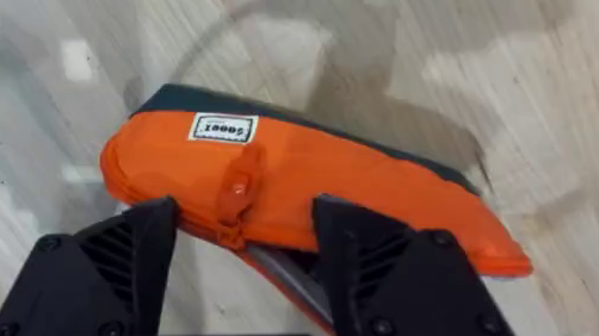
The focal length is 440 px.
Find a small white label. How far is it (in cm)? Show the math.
Position in the image: (218, 128)
Edges: (193, 126), (256, 130)
Apparent span = sqrt((256 - 193)**2 + (130 - 126)**2) = 63 px
Actual span ~ 3.5 cm
Depth = focal length * actual span / apparent span = 440 * 3.5 / 63 = 24.4 cm
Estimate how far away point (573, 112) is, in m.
0.248
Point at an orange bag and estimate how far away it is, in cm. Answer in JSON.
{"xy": [208, 148], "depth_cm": 23.9}
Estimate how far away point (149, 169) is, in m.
0.236
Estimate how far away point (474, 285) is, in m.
0.119
